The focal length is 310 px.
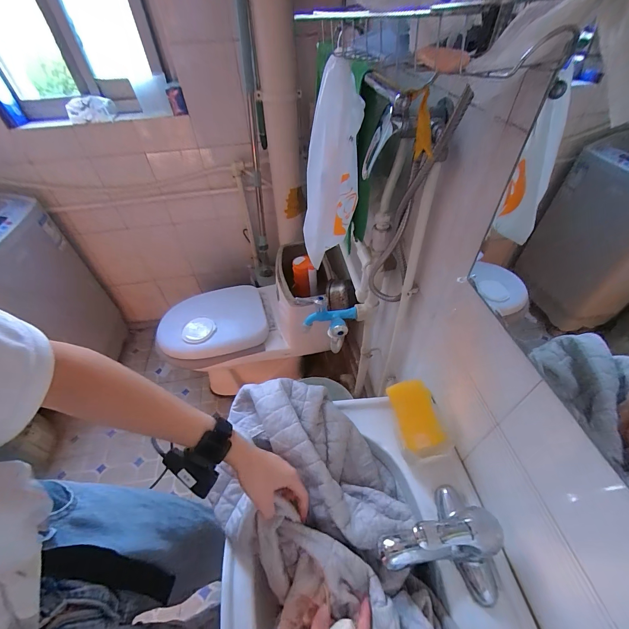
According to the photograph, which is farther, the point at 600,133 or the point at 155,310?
the point at 155,310

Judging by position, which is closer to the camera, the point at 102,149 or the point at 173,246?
the point at 102,149

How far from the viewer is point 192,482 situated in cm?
37.3

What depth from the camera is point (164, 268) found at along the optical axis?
1530 millimetres

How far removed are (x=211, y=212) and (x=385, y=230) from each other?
0.99m

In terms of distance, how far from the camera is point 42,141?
110.1 cm

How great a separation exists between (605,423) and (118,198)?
161.0cm

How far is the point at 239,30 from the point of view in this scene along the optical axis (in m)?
0.93

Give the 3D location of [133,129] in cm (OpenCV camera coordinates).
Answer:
(-67.0, -68.4, 112.8)

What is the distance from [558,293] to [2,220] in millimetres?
2478

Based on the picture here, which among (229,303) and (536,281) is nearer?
(229,303)

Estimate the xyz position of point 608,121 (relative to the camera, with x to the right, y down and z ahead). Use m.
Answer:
(1.195, -0.785, 1.243)

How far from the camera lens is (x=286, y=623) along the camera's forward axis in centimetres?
38.1

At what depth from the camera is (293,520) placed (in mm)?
417

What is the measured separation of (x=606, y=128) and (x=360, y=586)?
1.82 meters

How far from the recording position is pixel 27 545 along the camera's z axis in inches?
9.28

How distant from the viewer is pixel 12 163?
1117 mm

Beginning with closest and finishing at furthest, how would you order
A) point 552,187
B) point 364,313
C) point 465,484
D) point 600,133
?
point 465,484 → point 364,313 → point 600,133 → point 552,187

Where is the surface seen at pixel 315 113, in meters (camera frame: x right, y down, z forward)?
(0.001, -0.261, 0.397)

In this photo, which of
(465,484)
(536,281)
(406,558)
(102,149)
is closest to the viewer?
(406,558)

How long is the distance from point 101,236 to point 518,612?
1702 millimetres

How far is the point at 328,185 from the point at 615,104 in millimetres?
1499

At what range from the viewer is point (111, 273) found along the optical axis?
1.48 meters
